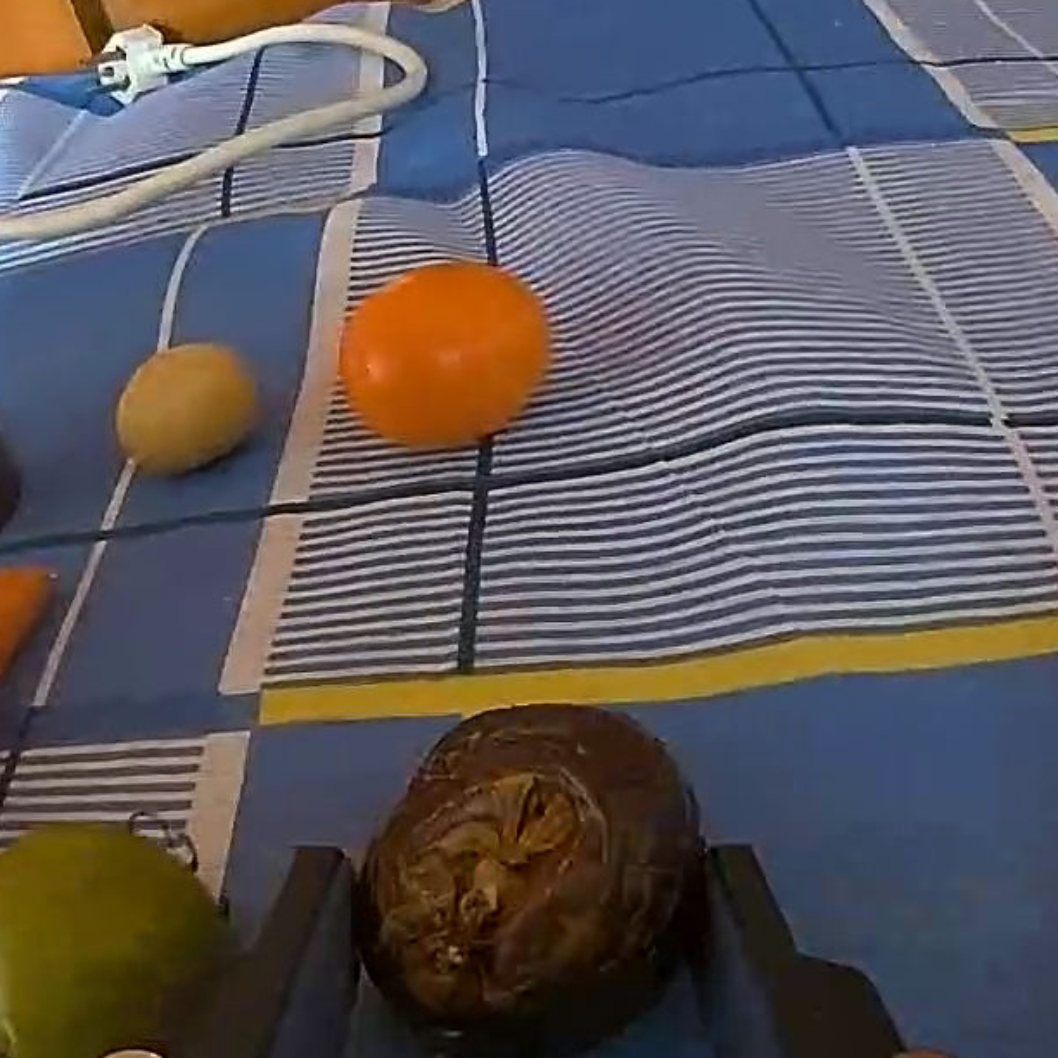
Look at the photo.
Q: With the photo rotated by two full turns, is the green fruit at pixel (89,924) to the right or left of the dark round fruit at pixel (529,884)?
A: left
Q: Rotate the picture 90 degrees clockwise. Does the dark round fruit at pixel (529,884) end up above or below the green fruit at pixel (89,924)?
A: below
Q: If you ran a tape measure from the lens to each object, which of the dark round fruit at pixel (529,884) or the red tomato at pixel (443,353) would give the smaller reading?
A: the dark round fruit
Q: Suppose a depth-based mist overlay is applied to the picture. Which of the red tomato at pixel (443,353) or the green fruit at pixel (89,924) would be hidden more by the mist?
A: the red tomato
